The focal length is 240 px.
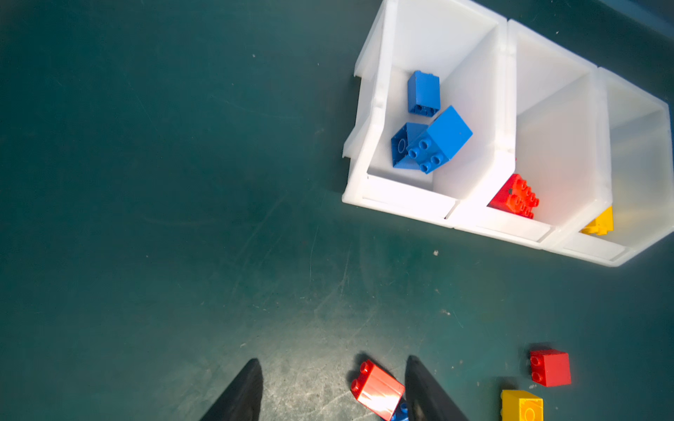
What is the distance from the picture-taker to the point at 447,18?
223 millimetres

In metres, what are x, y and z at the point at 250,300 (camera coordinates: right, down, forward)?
(-0.073, 0.062, 0.206)

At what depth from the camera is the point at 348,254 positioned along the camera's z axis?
233 mm

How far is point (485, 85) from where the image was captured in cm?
21.7

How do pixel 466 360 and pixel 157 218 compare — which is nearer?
pixel 157 218

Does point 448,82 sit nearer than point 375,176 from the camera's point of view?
No

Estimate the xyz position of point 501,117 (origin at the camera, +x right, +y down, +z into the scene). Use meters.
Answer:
(0.143, -0.086, 0.202)

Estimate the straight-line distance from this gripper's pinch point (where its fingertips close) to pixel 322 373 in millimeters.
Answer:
142

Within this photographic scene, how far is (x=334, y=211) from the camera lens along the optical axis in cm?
23.5

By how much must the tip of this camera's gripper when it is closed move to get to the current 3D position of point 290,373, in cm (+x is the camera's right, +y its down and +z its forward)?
(-3.7, 7.1, 11.3)

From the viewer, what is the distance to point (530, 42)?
0.231 meters

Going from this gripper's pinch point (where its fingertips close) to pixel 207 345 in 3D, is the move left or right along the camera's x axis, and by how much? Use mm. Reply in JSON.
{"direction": "left", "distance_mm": 103}

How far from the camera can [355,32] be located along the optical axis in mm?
267

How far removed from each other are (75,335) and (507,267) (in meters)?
0.414

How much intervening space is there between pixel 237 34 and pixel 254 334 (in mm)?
266

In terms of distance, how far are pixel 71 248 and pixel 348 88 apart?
0.276 metres

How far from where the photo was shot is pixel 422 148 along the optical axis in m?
0.207

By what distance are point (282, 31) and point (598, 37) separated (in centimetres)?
51.2

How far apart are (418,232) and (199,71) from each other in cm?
26.2

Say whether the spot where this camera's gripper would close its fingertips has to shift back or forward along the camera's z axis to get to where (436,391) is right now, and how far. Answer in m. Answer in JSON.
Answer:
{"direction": "back", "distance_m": 0.022}

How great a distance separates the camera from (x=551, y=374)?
0.862 ft

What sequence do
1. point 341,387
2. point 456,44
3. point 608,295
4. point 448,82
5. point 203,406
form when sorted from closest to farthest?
point 203,406 → point 341,387 → point 456,44 → point 448,82 → point 608,295

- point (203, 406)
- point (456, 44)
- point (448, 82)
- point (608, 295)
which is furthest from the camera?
point (608, 295)

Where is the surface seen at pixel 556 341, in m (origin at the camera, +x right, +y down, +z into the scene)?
(0.273, 0.134, 0.288)

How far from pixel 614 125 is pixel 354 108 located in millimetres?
333

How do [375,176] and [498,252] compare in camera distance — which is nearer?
[375,176]

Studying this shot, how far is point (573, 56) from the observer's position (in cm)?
24.1
